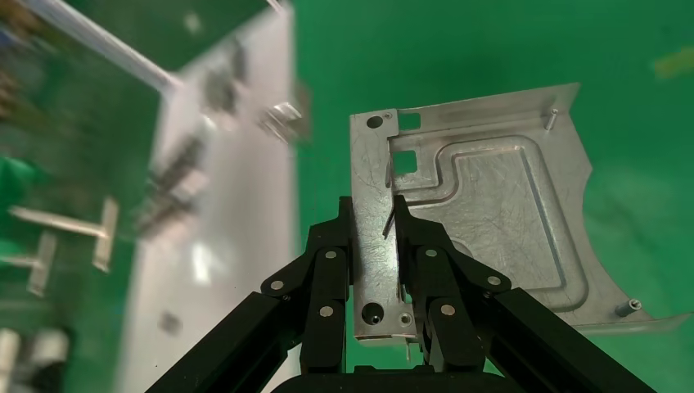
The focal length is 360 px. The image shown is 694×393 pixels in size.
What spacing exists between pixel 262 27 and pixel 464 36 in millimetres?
289

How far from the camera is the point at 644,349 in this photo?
0.692 feet

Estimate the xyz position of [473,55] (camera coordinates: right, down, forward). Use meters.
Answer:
(0.112, -0.130, 0.317)

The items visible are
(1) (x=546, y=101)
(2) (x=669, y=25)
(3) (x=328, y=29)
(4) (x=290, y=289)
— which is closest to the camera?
(4) (x=290, y=289)

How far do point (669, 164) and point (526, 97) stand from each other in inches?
4.90

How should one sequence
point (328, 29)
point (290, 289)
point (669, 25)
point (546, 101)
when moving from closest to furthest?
point (290, 289) → point (546, 101) → point (669, 25) → point (328, 29)

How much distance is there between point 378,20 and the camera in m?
0.384

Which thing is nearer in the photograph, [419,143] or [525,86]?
[419,143]

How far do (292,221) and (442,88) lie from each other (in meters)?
0.193

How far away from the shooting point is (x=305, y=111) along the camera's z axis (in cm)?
40.0

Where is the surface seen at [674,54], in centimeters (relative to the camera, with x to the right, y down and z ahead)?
(22.6, -10.1, 24.4)

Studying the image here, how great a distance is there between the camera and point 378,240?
0.152 metres

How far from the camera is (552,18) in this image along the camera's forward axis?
0.291 m

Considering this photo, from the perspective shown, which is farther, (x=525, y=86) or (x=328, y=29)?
(x=328, y=29)

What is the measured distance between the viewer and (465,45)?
32.3cm

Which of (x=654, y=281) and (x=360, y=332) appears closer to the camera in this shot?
(x=360, y=332)

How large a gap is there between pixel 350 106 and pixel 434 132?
0.582 ft

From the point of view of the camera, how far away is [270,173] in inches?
15.76

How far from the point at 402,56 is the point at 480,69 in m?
0.082

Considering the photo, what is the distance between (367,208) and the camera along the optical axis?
16.1 centimetres

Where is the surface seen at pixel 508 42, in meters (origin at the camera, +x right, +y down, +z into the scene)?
(0.138, -0.136, 0.304)

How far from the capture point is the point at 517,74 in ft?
0.960

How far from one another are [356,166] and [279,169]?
0.235m
